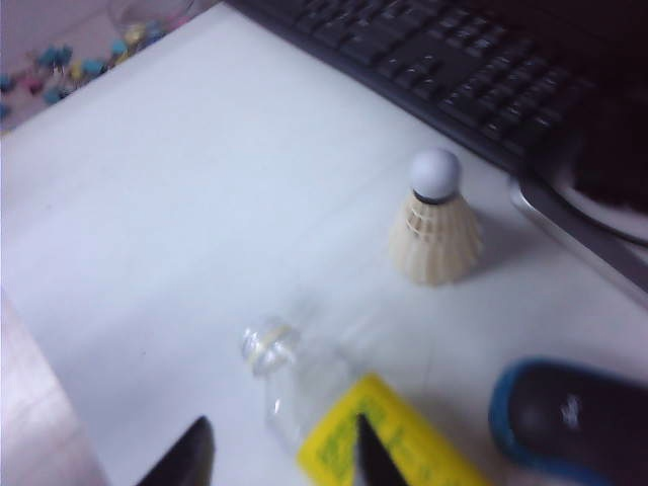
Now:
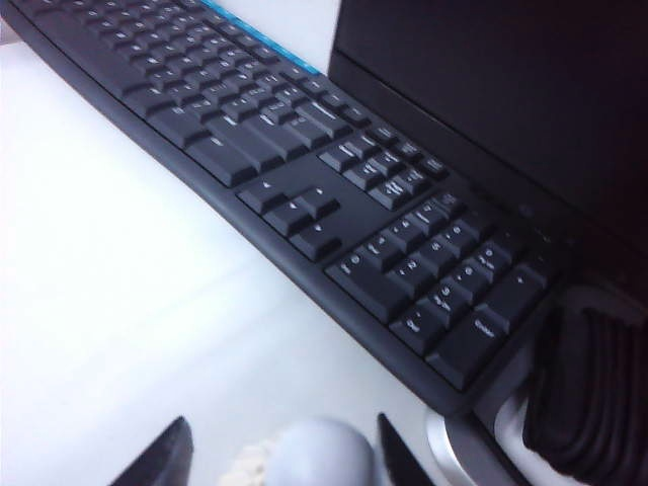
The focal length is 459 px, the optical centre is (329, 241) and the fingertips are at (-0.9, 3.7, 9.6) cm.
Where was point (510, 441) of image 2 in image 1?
[566, 191]
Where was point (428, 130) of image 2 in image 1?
out of view
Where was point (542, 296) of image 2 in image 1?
[590, 96]
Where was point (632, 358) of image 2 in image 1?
out of view
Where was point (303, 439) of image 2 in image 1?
[421, 157]
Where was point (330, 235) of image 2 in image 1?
[438, 83]
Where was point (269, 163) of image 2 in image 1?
[394, 45]
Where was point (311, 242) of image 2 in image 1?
[426, 90]
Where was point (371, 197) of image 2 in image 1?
[465, 53]
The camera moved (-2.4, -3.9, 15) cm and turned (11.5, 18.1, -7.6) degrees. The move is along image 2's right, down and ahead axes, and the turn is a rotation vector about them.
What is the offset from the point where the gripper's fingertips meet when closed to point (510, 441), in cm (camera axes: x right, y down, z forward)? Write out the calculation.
Same point in image 1: (566, 191)
Lens distortion: small
With the camera's turn undone = (566, 191) rotated by (-11.5, -18.1, 7.6) degrees = (402, 304)
Disparity in y = 304 - 441 = -137 px
Pixels from centre = 304 - 241 = 63 px
Depth = (focal length * move down - pixels from centre * move ahead) / disparity = (459 * (-3.9) - 63 * 15) / (-137) = (-1790.1 - 945) / (-137) = -2735.1 / (-137) = 20.0 cm
Right of the camera = (x - centre x) * depth / focal length = (510 - 329) * 20.0 / 459 = 7.9 cm
Down from the camera = (y - centre y) * depth / focal length = (441 - 241) * 20.0 / 459 = 8.7 cm
From the fingertips = (right, down, depth) - fingertips = (7.9, 8.7, 20.0) - (-0.9, 3.7, 9.6) = (8.8, 5.0, 10.4) cm
Between the fingers? no
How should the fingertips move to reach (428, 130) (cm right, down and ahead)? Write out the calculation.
Same point in image 1: out of view, so can't triangulate
Depth ≈ 18.2 cm
Right of the camera = (x - centre x) * depth / focal length = (428 - 329) * 18.2 / 459 = 3.9 cm
Down from the camera = (y - centre y) * depth / focal length = (130 - 241) * 18.2 / 459 = -4.4 cm
From the fingertips = (right, down, depth) - fingertips = (3.9, -4.4, 18.2) - (-0.9, 3.7, 9.6) = (4.8, -8.1, 8.6) cm
Between the fingers? no
